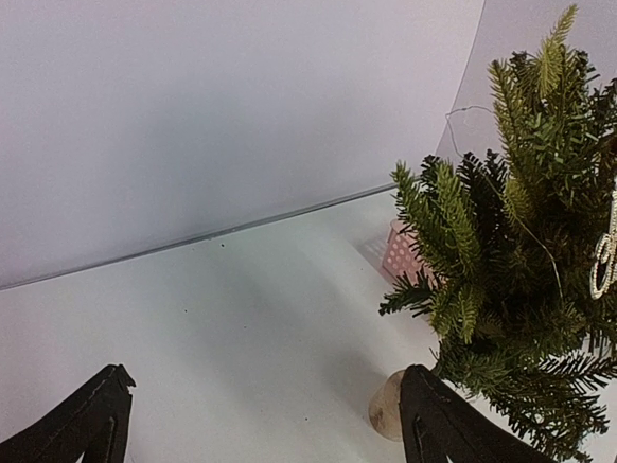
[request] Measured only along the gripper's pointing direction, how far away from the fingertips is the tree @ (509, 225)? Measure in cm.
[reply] Around 8.2 cm.
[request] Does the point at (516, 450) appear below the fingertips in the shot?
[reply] Yes.
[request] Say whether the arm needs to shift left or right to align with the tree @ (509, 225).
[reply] Right.
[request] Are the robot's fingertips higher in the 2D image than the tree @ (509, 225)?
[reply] No.
